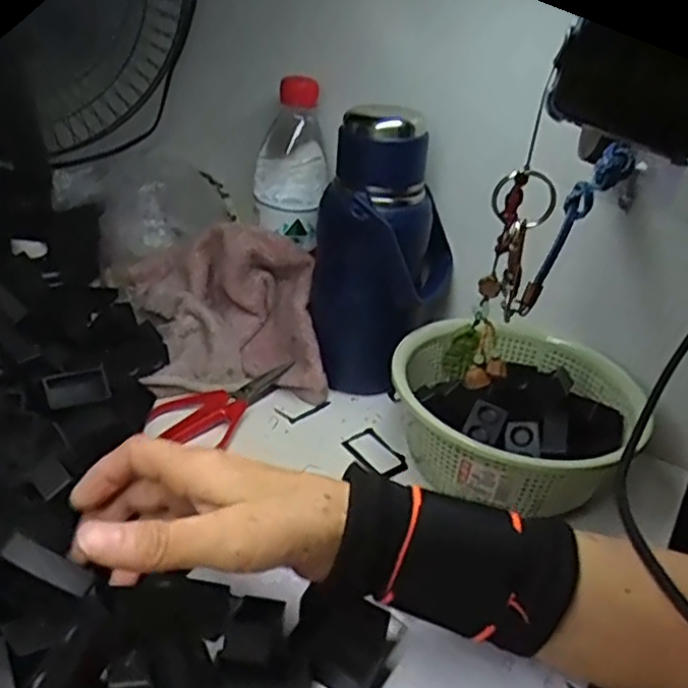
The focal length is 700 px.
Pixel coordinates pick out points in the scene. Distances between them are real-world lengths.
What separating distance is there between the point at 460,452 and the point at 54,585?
251 millimetres

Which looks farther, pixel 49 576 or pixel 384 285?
pixel 384 285

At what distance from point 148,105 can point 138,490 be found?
1.381ft

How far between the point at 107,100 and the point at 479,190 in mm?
385

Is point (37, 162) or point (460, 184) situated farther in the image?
point (37, 162)

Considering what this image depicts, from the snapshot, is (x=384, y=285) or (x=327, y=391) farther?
(x=327, y=391)

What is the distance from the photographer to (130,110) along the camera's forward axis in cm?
64.3

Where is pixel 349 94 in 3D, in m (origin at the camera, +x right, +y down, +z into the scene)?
(0.005, -0.209, 0.586)

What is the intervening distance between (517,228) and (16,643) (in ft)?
1.021

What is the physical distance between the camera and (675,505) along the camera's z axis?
0.546m

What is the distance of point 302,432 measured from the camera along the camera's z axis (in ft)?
1.777

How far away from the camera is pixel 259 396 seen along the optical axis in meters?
0.556

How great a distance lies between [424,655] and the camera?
0.350m

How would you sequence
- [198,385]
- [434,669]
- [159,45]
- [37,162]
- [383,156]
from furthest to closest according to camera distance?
[37,162]
[159,45]
[198,385]
[383,156]
[434,669]

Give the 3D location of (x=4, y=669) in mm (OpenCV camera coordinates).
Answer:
(-133, 127, 274)

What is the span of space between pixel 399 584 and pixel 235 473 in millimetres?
91

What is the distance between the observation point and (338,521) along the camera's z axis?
29.7 centimetres

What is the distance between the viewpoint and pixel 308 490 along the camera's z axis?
0.303 metres

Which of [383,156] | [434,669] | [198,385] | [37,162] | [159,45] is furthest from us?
[37,162]

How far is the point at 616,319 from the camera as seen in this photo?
2.019 feet

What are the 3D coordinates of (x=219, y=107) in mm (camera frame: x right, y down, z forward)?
(-119, -226, 668)

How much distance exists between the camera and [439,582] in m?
0.315

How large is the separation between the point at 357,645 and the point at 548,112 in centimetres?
27.7
